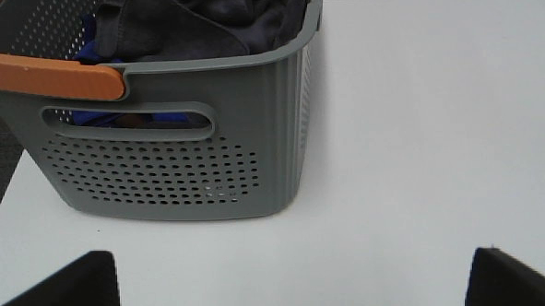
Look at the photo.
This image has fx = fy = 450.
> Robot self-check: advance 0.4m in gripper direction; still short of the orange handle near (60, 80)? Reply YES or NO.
NO.
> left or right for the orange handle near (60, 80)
left
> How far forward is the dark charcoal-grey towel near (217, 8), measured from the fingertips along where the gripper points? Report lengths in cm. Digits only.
43
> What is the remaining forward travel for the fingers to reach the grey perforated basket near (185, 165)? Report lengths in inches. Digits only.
9
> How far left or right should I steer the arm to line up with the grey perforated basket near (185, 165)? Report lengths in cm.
left by 8
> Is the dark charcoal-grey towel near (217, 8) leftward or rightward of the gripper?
left
